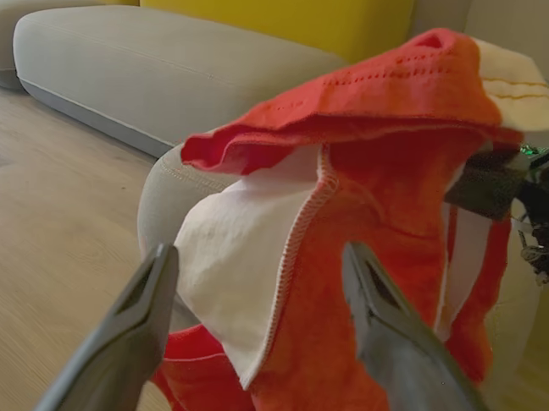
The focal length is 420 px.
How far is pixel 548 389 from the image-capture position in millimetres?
761

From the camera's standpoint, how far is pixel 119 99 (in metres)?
1.24

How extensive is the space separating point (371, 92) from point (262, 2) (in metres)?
1.55

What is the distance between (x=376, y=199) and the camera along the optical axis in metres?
0.14

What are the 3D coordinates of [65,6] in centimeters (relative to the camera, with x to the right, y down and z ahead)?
(-85.3, -81.5, 165.8)

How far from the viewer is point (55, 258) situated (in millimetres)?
906

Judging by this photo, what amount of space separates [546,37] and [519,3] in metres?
0.16

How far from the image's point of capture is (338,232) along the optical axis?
5.63 inches

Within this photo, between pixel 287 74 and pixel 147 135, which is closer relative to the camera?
pixel 287 74

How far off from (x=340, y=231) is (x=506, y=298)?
40.0 cm

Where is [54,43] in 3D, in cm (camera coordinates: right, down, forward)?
(-72.2, -53.3, 133.6)

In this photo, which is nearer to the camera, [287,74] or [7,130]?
[287,74]

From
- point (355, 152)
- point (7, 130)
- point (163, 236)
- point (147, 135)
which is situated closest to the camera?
point (355, 152)

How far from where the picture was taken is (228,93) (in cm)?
100.2

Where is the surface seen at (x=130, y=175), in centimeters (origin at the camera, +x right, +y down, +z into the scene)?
(-43.2, -9.0, 122.8)

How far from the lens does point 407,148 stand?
0.446 feet

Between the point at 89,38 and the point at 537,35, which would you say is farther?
the point at 537,35

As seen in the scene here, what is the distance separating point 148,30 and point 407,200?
1.34 meters

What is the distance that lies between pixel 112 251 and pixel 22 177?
17.33 inches

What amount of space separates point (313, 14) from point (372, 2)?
203 mm

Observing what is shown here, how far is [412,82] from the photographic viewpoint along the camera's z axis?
122 millimetres

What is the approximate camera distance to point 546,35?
1.52 m

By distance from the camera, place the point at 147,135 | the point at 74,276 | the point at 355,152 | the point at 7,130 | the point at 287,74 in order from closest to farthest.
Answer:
the point at 355,152
the point at 74,276
the point at 287,74
the point at 147,135
the point at 7,130
